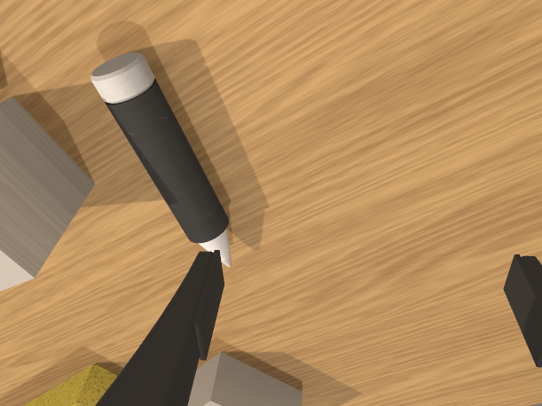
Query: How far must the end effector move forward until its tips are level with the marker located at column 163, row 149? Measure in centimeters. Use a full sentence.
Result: Along the gripper's pointing direction, the marker located at column 163, row 149 lies ahead of the fingertips by 6.2cm.
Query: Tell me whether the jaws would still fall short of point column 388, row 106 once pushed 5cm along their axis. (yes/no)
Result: yes
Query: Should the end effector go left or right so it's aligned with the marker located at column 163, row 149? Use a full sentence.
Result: The marker located at column 163, row 149 lies to the gripper's left.
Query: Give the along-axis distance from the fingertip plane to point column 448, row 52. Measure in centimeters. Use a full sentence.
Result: Measured along the approach axis, the fingertips are short of point column 448, row 52 by 7.5cm.
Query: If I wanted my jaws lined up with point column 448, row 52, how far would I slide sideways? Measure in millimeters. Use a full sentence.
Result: Compared with the fingertips, point column 448, row 52 sits off to the side by 30mm right.
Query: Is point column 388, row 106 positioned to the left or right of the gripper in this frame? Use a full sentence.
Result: In this image, point column 388, row 106 sits on the gripper's right.
